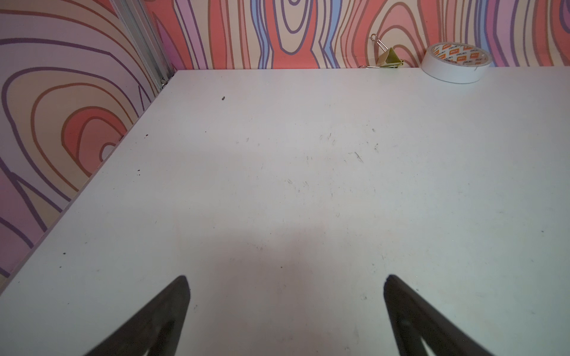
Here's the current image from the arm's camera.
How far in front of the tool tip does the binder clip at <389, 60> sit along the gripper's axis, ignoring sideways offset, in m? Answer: approximately 0.348 m
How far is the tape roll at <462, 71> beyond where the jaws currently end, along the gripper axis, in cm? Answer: approximately 27.7 cm
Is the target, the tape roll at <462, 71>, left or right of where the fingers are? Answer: right
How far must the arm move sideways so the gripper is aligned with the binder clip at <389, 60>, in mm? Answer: 187 mm right
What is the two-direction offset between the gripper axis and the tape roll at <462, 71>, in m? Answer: 0.270 m right / 0.084 m up
